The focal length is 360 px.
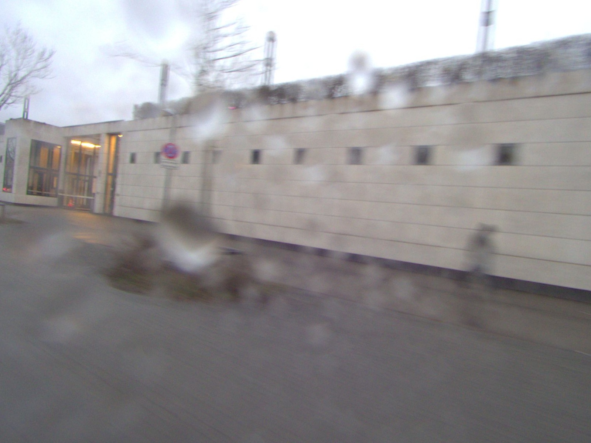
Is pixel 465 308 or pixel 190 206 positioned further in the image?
pixel 190 206

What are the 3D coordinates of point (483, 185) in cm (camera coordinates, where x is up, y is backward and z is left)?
(99, -1019, -542)

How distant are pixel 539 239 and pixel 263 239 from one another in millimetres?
9801

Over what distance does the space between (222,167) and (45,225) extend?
7116 mm

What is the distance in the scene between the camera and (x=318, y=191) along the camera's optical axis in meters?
13.6

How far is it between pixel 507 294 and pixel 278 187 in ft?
30.1

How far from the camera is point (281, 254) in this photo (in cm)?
1195

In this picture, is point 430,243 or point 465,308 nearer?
point 465,308

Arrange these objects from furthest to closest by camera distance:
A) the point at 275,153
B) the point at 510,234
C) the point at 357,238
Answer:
the point at 275,153 > the point at 357,238 > the point at 510,234

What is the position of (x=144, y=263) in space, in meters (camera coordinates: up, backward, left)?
(-0.73, -6.85, 2.73)

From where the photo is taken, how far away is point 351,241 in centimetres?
1269

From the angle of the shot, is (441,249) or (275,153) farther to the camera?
(275,153)

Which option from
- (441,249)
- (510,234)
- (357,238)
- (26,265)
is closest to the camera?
(26,265)

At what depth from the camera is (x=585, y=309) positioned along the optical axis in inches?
293

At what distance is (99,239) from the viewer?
11919mm

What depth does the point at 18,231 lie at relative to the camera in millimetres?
11820

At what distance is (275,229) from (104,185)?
14.4 m

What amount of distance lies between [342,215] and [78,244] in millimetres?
8079

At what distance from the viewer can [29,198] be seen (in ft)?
84.9

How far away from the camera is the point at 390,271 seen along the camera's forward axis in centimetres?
1085

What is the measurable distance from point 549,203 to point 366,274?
5160mm

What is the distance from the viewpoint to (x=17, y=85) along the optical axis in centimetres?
1515

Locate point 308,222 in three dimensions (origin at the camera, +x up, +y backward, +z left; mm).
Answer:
(-16, -13837, -512)
